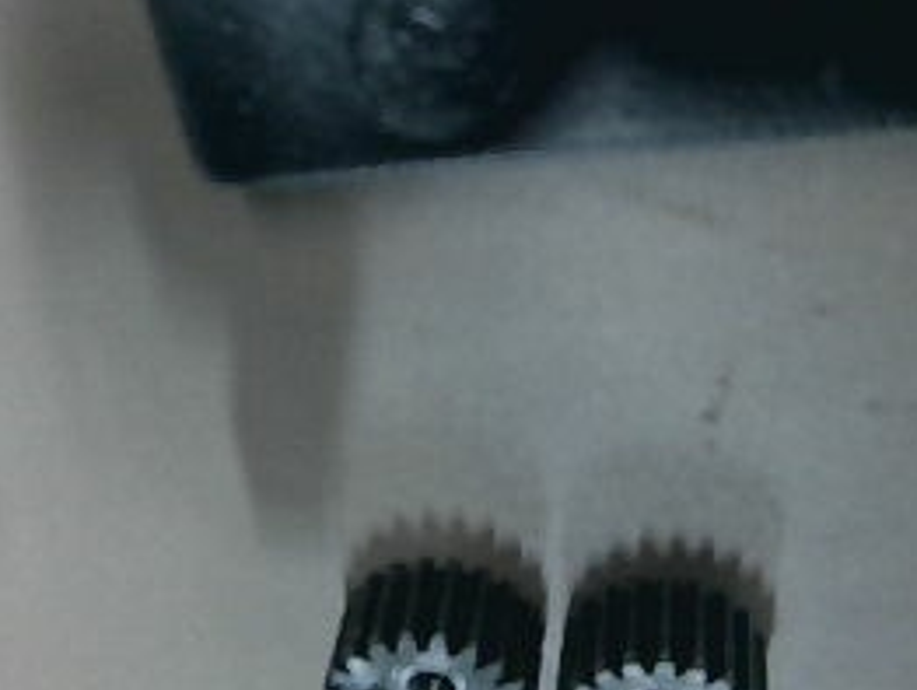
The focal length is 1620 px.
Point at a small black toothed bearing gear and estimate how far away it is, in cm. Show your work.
Pixel: (432, 674)
Edge pixels: (330, 672), (537, 672)
Apparent size = 537 - 330 = 207 px
Physical size ≈ 2.2 cm
Distance from the camera = focal length × physical size / apparent size = 1620 × 2.2 / 207 = 17.2 cm
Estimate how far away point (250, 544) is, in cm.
17.7
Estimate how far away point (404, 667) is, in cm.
16.9
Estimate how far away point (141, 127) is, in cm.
15.0
